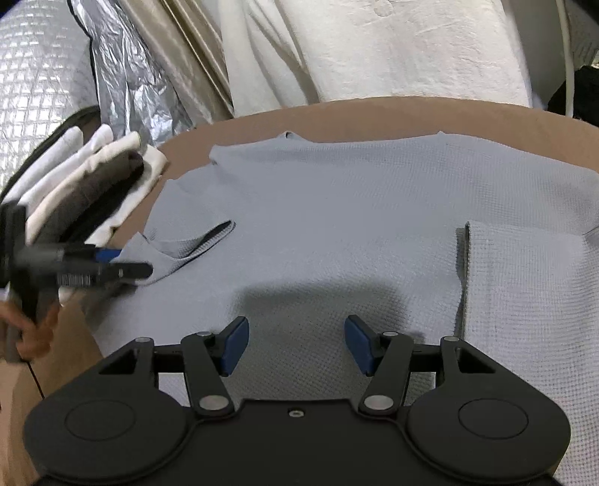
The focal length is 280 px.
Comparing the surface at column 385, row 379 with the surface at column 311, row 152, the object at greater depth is the surface at column 311, row 152.
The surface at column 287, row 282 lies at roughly 20.2 centimetres from the camera.
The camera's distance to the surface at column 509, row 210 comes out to 16.4 centimetres.
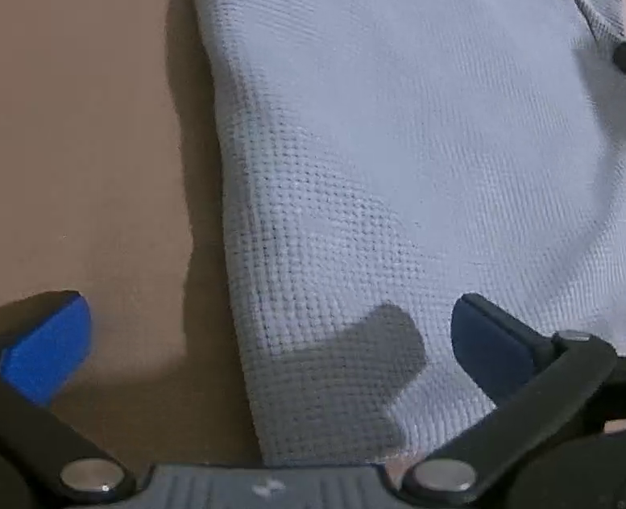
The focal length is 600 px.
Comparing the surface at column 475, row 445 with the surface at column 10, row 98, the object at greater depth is the surface at column 10, row 98.
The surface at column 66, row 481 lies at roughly 6.2 centimetres from the camera.
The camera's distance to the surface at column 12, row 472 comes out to 6.1 centimetres.
